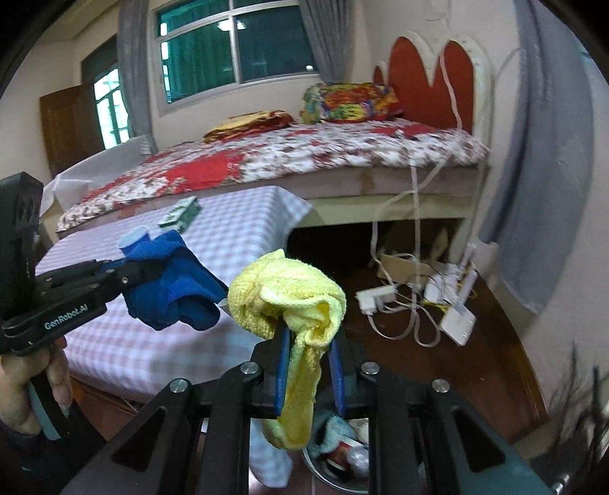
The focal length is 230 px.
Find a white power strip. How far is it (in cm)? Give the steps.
Position in the image: (375, 299)
Opposite edges: (375, 287), (380, 310)
Apparent size = √((380 − 375)² + (310 − 287)²) = 24 px
Real size ≈ 8.1 cm
Distance = focal length × real size ÷ apparent size = 230 × 8.1 ÷ 24 = 77.6 cm
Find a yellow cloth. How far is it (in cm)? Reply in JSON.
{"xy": [289, 301], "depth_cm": 9.8}
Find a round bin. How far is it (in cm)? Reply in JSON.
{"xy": [339, 457], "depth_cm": 39.3}
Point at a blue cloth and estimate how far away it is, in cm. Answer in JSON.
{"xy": [171, 282], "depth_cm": 15.6}
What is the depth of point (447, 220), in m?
0.83
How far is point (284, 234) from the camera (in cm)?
58.4
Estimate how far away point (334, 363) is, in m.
0.09
